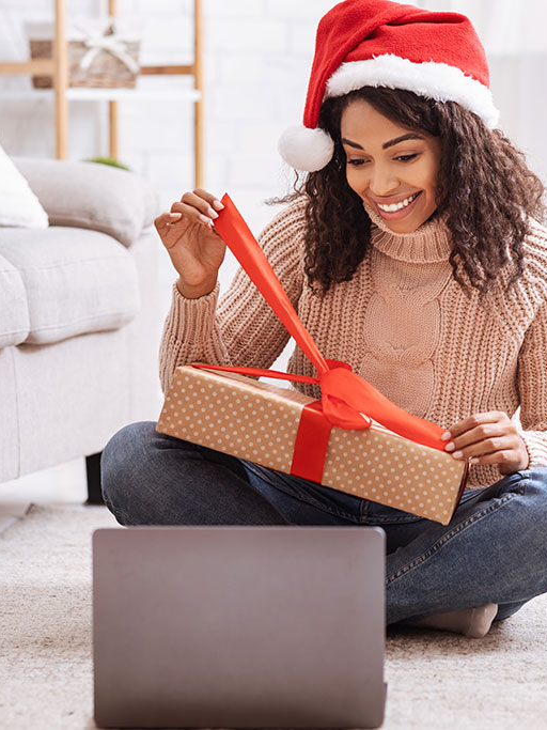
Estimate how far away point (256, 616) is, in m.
3.599
